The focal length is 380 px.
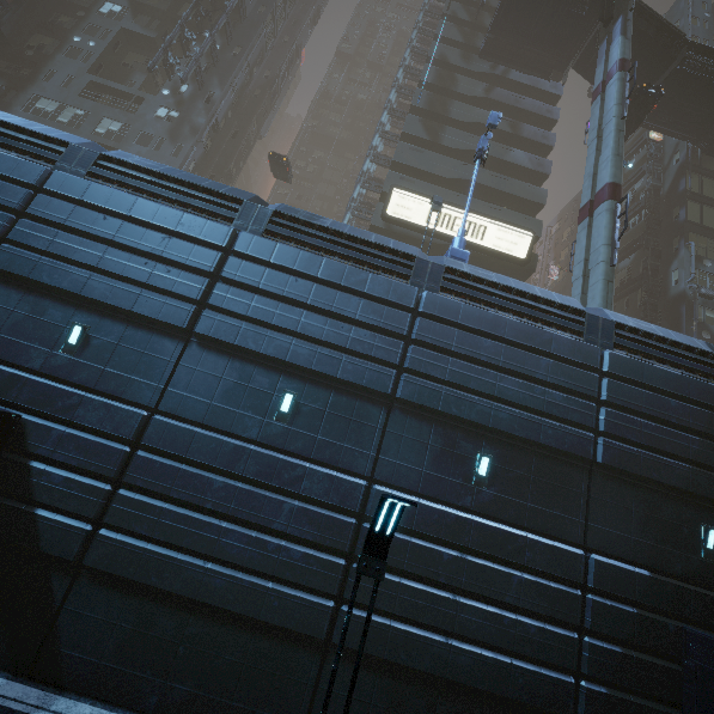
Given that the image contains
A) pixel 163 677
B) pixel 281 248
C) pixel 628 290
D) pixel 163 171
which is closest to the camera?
pixel 163 677

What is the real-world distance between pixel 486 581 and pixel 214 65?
134ft

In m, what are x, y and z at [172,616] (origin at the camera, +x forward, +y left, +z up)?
(8.72, 4.22, -5.93)

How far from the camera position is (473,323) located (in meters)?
11.8

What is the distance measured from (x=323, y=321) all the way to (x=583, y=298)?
13002 mm

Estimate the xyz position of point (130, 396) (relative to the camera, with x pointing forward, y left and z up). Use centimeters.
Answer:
(1001, 600, -104)

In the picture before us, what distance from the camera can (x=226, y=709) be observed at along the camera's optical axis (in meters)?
8.36

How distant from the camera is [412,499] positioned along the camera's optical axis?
10.0 m

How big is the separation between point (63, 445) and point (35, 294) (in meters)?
4.47

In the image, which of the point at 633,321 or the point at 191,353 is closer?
the point at 191,353

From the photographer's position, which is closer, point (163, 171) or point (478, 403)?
point (478, 403)

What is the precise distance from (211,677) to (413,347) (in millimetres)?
9285

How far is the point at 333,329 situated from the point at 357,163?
6003cm

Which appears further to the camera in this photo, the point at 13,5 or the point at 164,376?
the point at 13,5

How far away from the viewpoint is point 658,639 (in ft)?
32.2

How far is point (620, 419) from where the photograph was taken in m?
11.5

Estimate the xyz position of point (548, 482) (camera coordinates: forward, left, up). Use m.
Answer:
(10.85, -5.32, -3.50)

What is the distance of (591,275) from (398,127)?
1355 inches

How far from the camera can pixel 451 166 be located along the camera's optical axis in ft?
94.6

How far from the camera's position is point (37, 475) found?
898 cm

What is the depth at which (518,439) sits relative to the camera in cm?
1097

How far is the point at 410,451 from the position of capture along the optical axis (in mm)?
10585

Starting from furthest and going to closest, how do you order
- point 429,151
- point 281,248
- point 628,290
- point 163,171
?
point 628,290
point 429,151
point 163,171
point 281,248
